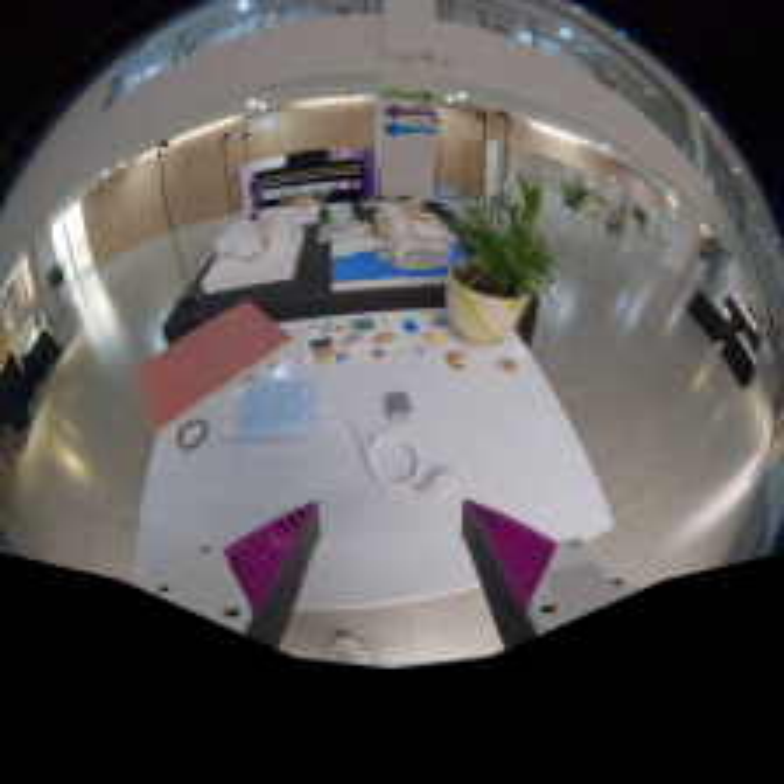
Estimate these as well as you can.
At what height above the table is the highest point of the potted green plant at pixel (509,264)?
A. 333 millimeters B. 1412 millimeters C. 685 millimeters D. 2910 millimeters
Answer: A
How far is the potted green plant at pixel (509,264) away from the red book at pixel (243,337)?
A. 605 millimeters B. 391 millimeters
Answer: A
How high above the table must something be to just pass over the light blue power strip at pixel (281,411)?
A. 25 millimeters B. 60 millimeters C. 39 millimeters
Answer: C
